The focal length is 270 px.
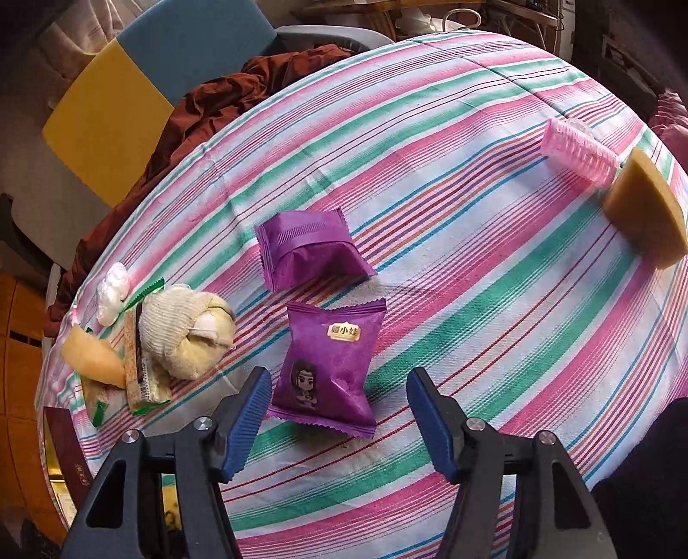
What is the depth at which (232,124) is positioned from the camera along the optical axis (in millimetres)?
255

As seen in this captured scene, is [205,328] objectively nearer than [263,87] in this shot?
Yes

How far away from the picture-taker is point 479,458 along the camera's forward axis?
56 millimetres

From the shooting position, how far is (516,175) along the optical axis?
5.39 inches

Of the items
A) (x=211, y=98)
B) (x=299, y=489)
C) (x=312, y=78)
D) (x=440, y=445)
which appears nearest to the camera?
(x=440, y=445)

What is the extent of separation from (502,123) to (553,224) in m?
0.11

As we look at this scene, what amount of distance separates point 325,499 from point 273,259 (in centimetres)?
13.5

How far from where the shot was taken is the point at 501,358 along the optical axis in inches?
4.44

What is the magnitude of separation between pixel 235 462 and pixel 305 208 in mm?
161

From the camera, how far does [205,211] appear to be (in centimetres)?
21.4

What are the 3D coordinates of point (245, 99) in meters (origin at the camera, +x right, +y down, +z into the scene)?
(-0.168, -0.363, 0.355)

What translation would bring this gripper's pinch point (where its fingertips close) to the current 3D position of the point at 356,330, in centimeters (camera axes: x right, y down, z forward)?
(0.7, -2.3, -1.3)

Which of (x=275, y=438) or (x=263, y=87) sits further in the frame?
(x=263, y=87)

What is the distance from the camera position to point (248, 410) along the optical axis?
8.7 cm

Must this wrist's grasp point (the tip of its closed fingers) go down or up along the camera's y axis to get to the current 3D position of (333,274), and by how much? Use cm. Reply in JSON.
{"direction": "up", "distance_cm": 5.2}

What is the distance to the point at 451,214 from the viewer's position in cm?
14.5

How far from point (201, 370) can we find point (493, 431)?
0.15 meters

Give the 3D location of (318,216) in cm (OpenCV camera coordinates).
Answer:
(-1.1, -4.5, 13.8)

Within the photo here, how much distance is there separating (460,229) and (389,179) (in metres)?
0.06

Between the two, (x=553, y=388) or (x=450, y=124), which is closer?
(x=553, y=388)

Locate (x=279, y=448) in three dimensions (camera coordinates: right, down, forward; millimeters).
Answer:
(-34, 85, 132)

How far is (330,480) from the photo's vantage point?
0.12 metres

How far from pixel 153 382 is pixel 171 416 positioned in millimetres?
31

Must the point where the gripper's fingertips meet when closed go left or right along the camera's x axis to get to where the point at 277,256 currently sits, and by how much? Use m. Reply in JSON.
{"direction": "left", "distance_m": 0.032}

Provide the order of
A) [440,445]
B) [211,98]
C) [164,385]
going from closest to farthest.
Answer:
1. [440,445]
2. [164,385]
3. [211,98]

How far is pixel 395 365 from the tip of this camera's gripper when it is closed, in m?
0.03

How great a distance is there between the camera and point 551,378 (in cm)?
9.9
